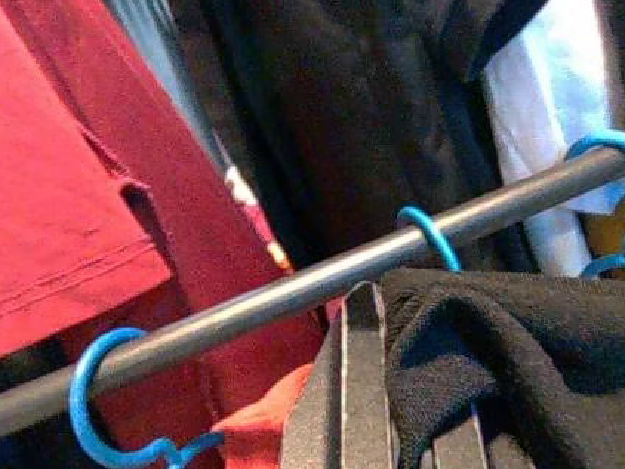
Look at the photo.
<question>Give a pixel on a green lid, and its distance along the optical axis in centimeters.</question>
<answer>This image doesn't seem to have a green lid in it.</answer>
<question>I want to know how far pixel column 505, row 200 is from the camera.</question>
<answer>I'd say 27.5 centimetres.</answer>
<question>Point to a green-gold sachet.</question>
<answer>I can't see the green-gold sachet here.</answer>
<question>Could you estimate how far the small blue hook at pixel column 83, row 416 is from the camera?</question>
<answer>Roughly 21.6 centimetres.</answer>
